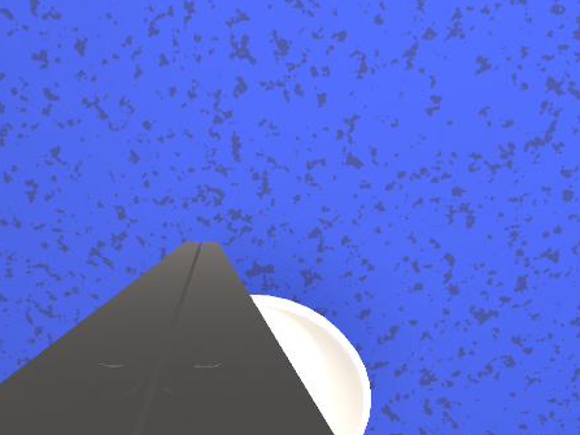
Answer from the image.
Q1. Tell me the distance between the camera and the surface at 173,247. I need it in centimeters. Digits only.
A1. 22.0

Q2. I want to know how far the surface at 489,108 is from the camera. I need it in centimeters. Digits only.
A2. 20.6

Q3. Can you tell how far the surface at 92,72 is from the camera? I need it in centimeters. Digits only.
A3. 18.9

